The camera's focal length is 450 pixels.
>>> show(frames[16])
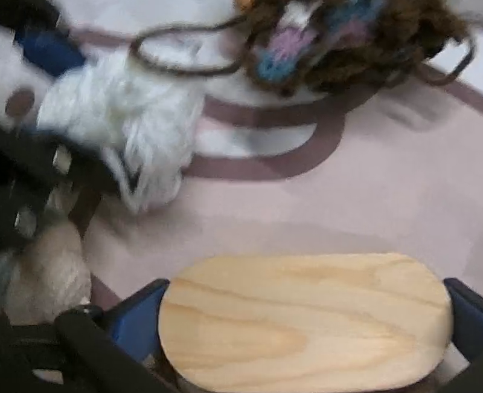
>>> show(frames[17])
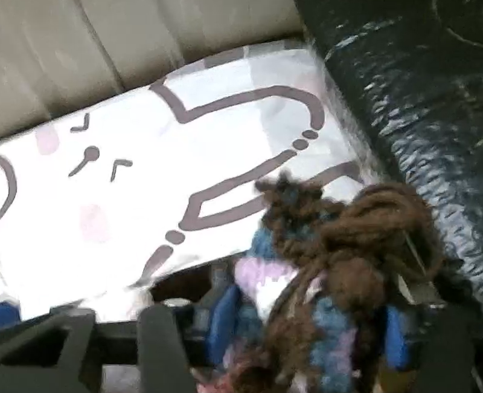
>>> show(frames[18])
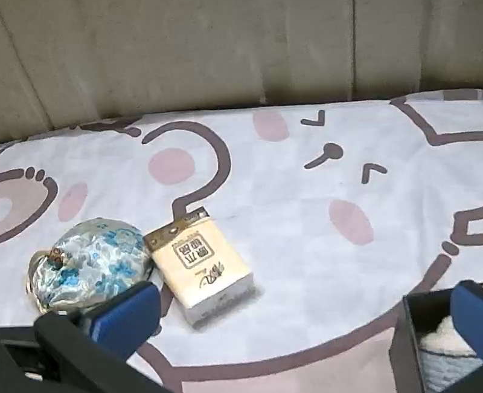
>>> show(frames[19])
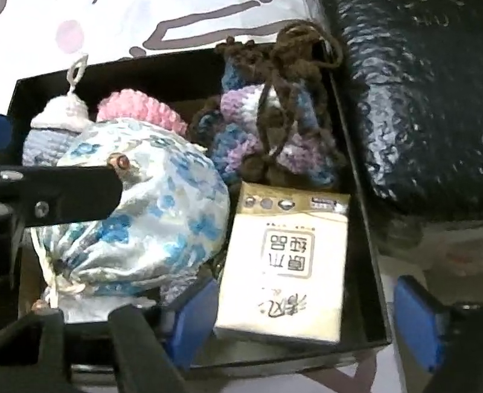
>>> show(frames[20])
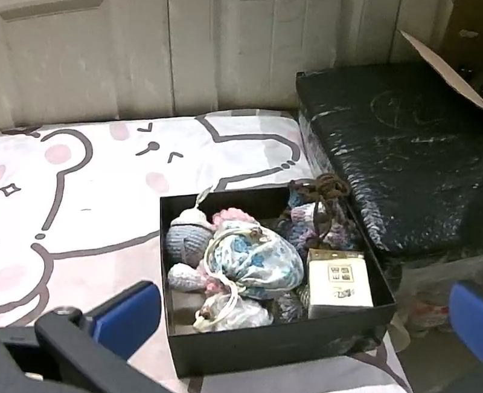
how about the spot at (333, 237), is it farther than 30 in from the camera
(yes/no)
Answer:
no
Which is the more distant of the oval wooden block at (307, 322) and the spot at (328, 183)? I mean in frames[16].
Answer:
spot at (328, 183)
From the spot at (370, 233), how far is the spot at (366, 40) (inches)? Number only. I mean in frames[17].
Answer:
8
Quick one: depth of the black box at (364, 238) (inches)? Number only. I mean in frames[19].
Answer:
7
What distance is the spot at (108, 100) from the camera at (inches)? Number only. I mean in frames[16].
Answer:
6
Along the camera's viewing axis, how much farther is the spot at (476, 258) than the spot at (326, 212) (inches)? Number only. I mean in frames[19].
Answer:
3
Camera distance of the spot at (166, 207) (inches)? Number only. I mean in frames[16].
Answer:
7
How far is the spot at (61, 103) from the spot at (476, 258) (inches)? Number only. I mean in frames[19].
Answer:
11
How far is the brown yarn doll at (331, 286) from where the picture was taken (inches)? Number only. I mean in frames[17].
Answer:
4
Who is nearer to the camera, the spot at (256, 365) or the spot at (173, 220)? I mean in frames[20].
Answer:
spot at (256, 365)
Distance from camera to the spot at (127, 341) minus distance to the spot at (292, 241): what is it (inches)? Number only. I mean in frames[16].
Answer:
-3
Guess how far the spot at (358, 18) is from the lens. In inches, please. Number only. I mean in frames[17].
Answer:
11
